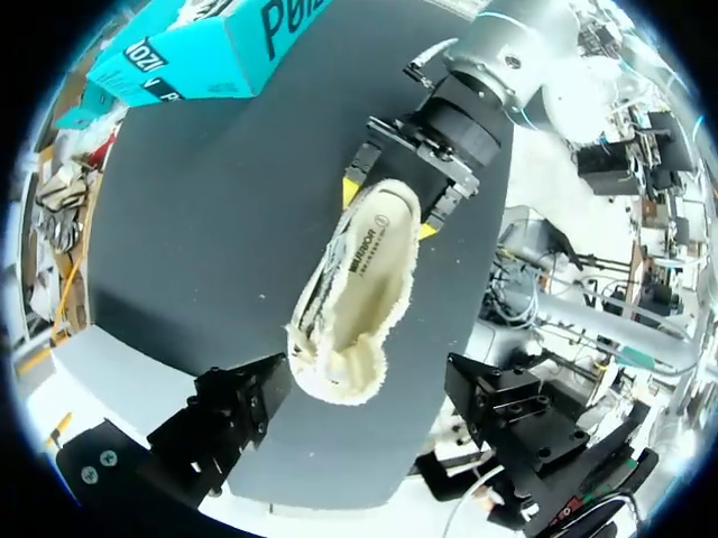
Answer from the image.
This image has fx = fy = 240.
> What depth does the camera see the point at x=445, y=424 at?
1290 millimetres.
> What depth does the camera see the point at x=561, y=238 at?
855 millimetres.
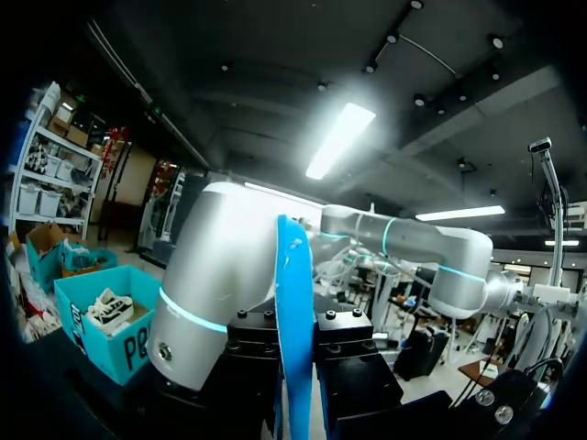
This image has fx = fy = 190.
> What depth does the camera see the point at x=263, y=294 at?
161 millimetres.
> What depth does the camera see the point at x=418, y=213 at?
4012 millimetres.
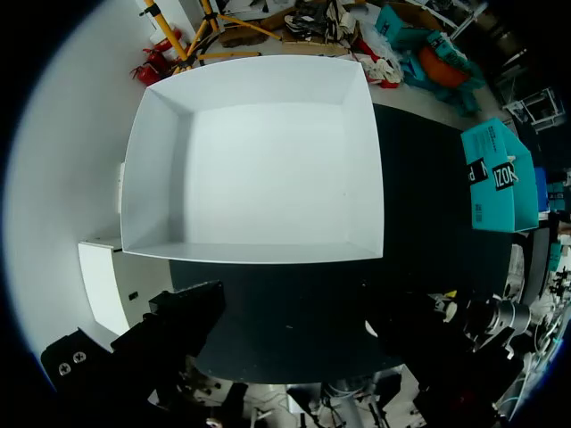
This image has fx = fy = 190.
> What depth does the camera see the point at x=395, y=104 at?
576 millimetres.
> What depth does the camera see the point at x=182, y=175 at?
343 millimetres.
